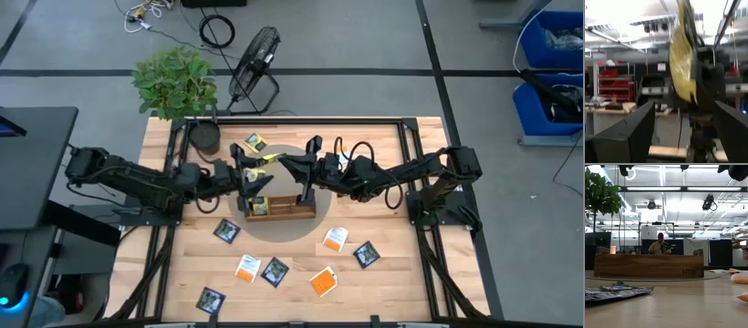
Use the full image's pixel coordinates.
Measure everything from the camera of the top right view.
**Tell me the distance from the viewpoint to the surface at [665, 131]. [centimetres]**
About 322 centimetres.

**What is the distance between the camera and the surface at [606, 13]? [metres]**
3.46 metres.

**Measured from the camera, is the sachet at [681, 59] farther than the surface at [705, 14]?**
No

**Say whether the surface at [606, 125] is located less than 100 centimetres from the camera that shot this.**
No

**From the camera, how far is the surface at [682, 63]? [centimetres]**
About 13 centimetres.

